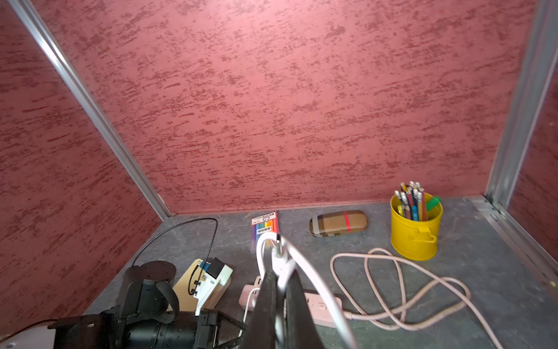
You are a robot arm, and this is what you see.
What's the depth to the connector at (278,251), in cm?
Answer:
8.6 centimeters
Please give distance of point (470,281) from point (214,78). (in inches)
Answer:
29.1 inches
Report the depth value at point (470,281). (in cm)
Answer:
38.8 centimeters
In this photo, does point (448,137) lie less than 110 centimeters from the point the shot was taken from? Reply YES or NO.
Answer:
YES
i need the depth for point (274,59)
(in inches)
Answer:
19.6 inches
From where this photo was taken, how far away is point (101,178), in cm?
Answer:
71.6 centimeters
